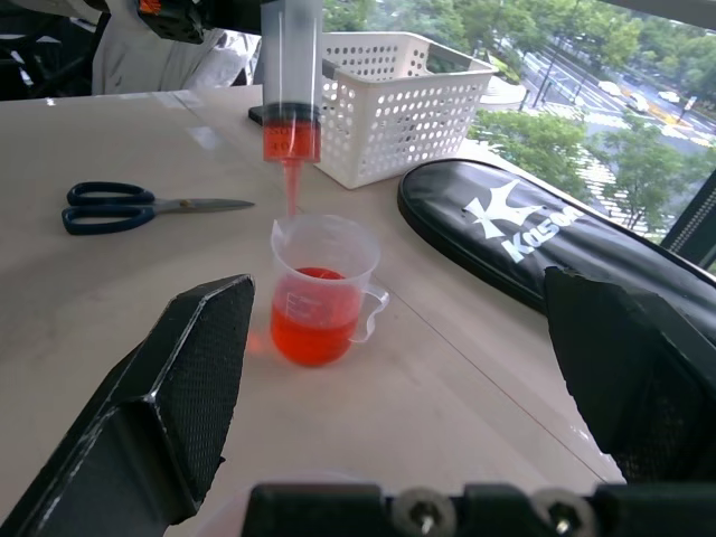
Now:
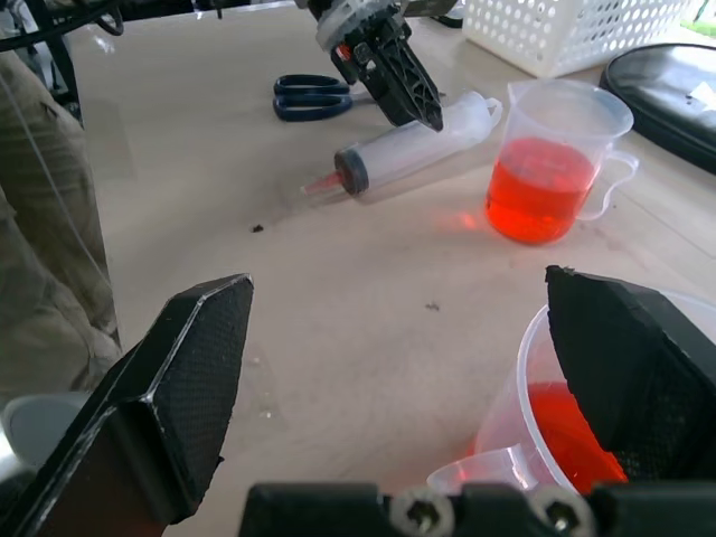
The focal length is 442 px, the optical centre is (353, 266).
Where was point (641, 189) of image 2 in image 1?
[422, 298]
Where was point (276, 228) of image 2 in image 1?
[36, 368]
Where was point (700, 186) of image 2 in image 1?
[470, 292]
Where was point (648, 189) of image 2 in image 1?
[427, 298]
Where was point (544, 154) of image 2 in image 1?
[311, 285]
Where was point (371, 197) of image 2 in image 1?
hidden
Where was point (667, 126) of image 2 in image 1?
[444, 238]
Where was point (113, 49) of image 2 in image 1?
out of view
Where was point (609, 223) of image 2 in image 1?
[388, 335]
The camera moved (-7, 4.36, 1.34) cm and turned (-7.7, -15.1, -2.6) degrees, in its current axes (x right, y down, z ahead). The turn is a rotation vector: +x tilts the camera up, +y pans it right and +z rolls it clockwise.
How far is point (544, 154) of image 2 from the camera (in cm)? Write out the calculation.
Same point in image 1: (311, 285)
Lens distortion: small
Corrected for the turn = (311, 285) rotated by (7.7, 15.1, 2.6) degrees = (429, 226)
Shift in x = 429 - 544 = -115 px
Pixels from centre = 429 - 353 = 76 px
Depth = (focal length * move right - pixels from centre * move ahead) / shift = (442 * (-7) - 76 * 1.34) / (-115) = (-3094 - 101.84) / (-115) = -3195.84 / (-115) = 27.8 cm
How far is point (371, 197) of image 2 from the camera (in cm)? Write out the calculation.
Same point in image 1: hidden, so can't triangulate
Depth by eye ~ 33.2 cm
